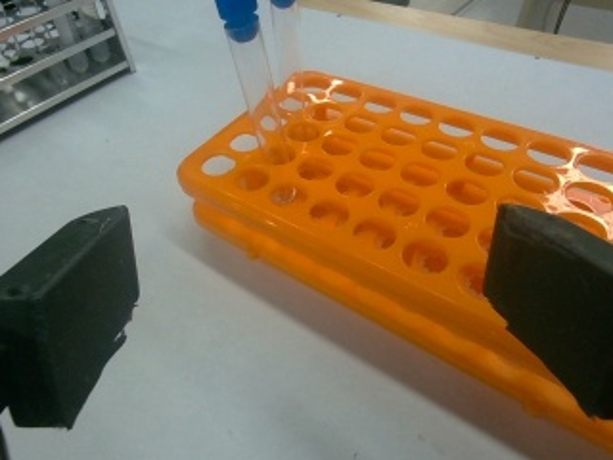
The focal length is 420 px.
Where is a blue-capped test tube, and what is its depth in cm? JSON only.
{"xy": [251, 81], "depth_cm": 18.0}
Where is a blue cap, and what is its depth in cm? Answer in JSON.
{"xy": [244, 23], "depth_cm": 16.1}
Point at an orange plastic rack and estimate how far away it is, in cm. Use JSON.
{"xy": [366, 215], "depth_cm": 18.1}
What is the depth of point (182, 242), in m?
0.25
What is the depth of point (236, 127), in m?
0.24
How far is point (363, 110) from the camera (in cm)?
23.7
